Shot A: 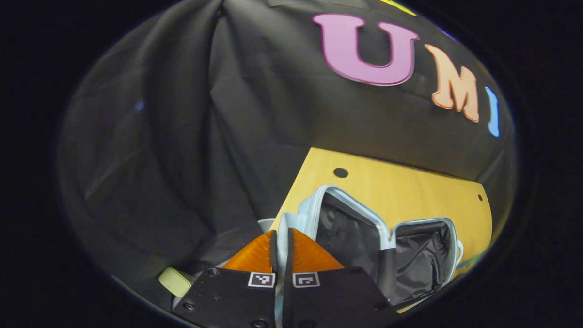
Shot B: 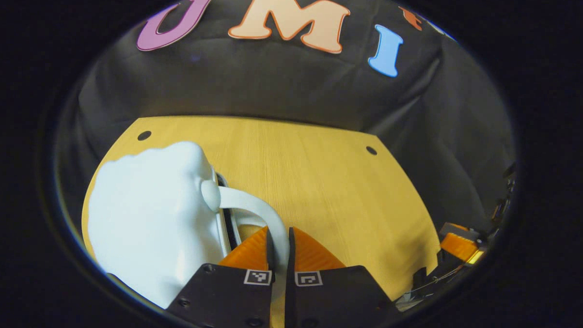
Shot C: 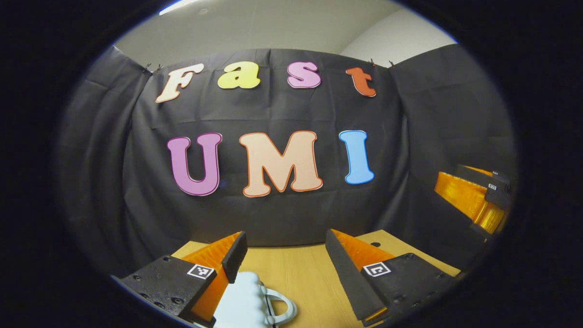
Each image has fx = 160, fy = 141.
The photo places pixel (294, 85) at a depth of 64.2 centimetres.
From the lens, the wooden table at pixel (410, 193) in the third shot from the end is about 38.3 centimetres away.
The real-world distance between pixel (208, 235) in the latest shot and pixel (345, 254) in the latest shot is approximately 74.5 centimetres.
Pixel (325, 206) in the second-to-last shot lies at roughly 31.1 centimetres from the camera.
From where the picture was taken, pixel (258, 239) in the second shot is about 10.9 centimetres away.
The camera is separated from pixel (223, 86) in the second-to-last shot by 38.0 centimetres.
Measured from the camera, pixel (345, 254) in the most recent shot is 8.0 centimetres away.
